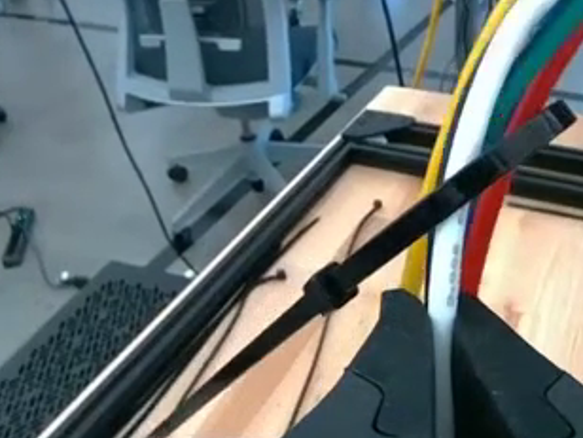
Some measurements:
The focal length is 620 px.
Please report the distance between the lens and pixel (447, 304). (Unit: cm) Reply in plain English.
The estimated depth of pixel (447, 304) from the camera is 9 centimeters.

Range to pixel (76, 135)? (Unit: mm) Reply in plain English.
The camera is separated from pixel (76, 135) by 2683 millimeters.

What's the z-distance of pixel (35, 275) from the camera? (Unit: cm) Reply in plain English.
Pixel (35, 275) has a depth from the camera of 197 centimeters.

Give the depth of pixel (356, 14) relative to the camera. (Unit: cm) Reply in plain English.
Relative to the camera, pixel (356, 14) sits at a depth of 318 centimeters.

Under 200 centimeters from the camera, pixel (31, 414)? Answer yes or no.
Yes

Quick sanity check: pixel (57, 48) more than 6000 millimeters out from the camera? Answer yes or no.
No

